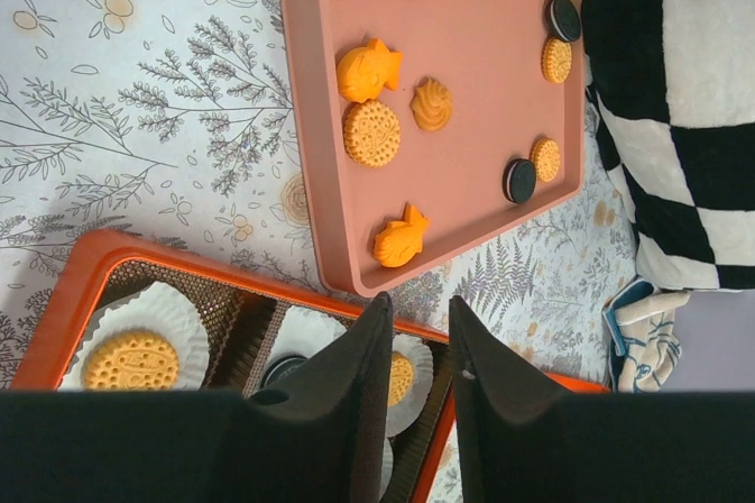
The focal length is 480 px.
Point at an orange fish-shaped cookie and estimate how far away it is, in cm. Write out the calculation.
Pixel: (368, 67)
Endpoints: (359, 47), (379, 92)
Span in pixels = √((379 - 359)² + (92 - 47)²) = 49 px
True span ≈ 3.3 cm
Depth = focal length · true span / span in pixels = 480 · 3.3 / 49 = 32.3 cm
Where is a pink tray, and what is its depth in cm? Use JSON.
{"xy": [460, 19], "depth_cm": 40.8}
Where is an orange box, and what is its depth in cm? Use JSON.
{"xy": [117, 262], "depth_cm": 22.3}
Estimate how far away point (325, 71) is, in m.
0.305
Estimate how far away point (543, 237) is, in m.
0.610
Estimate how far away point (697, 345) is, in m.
0.875
